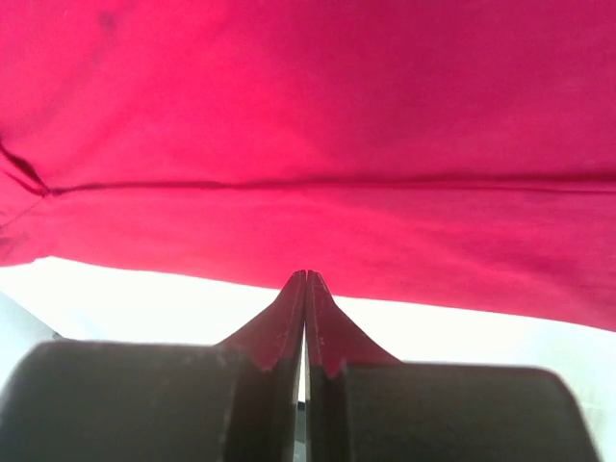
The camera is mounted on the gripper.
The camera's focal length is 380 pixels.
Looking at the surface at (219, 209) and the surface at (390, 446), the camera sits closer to the surface at (390, 446).
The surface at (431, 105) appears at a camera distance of 134 millimeters.
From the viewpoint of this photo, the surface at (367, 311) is 246 millimeters away.
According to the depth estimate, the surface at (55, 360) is 35 millimeters from the camera.
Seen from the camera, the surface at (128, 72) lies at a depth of 177 millimeters.
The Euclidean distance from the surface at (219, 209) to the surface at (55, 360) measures 194 millimeters.
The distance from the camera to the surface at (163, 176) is 226 millimeters.
